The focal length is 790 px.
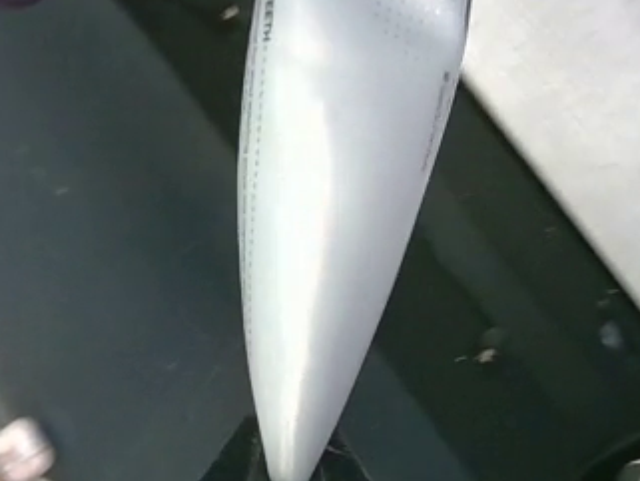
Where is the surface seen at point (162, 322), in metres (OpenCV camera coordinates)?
(-0.110, 0.058, 0.545)

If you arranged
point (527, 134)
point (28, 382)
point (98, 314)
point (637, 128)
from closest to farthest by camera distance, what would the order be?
point (637, 128)
point (527, 134)
point (98, 314)
point (28, 382)

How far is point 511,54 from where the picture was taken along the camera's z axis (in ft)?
1.296

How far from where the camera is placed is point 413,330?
45.0 centimetres

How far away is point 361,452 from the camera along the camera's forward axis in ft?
1.591

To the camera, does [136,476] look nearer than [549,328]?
No

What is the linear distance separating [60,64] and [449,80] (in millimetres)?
469

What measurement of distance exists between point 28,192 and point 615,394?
426 millimetres

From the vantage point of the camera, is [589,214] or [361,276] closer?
[361,276]

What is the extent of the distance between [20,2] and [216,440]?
328 millimetres

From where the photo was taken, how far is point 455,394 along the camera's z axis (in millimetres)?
445

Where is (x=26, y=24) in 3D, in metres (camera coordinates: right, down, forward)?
(-0.200, -0.146, 0.549)

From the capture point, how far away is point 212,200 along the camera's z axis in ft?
1.648

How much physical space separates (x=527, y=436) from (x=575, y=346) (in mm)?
60

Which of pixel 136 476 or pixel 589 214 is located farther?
pixel 136 476

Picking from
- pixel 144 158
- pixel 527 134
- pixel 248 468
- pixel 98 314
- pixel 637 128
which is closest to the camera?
pixel 248 468

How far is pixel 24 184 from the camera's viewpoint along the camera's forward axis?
0.584 metres

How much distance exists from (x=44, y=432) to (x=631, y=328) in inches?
18.51

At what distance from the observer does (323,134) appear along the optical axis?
11.4cm

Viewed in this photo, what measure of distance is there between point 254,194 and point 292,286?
15mm

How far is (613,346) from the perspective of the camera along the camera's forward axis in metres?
0.396

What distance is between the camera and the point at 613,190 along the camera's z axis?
0.383 m

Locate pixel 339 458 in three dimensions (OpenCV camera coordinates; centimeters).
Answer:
(0.3, 3.2, 11.3)
